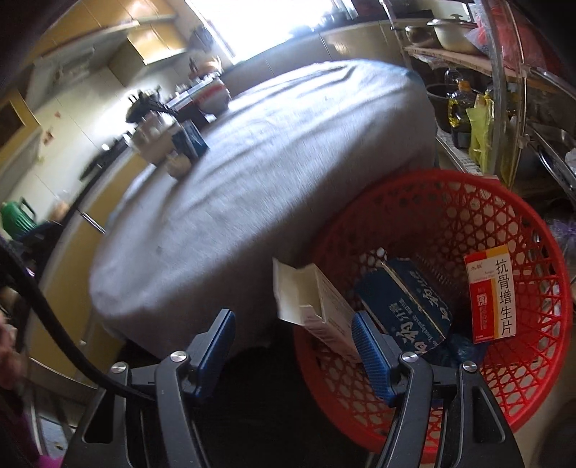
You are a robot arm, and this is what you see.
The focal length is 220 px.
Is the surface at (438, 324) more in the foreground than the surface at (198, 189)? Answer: yes
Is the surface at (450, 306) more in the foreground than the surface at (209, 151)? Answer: yes
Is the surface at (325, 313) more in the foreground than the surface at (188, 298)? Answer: yes
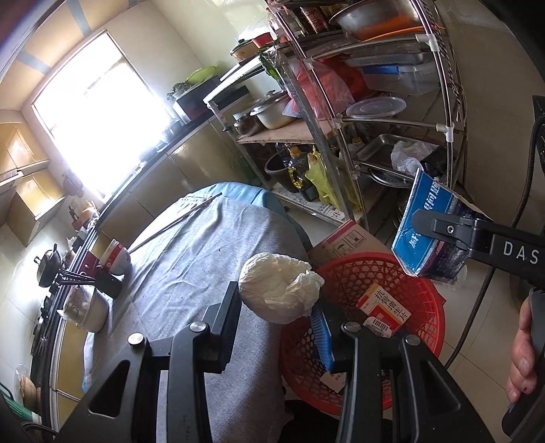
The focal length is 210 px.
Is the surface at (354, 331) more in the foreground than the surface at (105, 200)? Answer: yes
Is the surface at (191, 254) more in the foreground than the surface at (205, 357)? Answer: no
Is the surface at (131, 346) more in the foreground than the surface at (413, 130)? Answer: yes
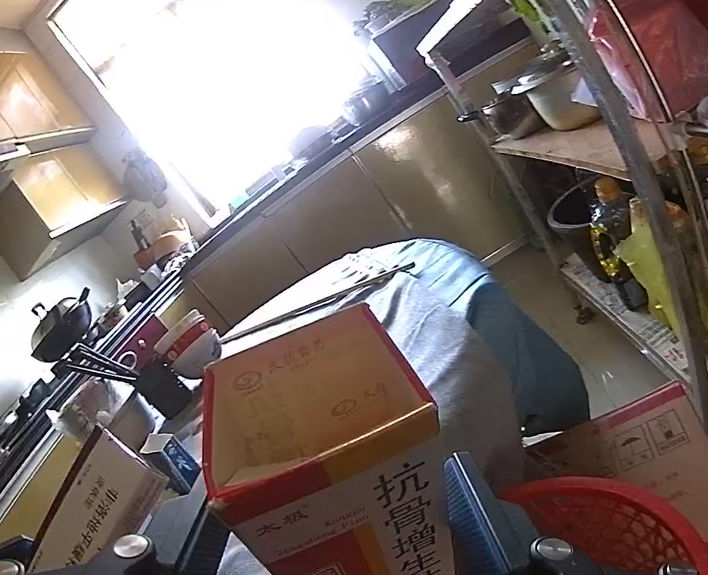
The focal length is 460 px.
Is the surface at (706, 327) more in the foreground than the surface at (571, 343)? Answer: yes
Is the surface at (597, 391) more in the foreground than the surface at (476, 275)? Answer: no
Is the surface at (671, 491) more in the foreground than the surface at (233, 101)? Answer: yes
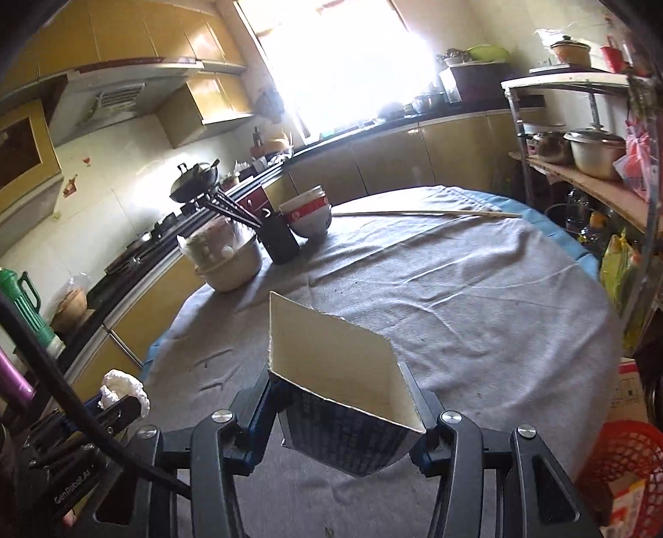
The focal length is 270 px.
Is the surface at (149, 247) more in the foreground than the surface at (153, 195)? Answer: yes
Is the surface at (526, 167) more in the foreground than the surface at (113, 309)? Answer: no
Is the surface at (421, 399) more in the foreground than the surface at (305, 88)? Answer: yes
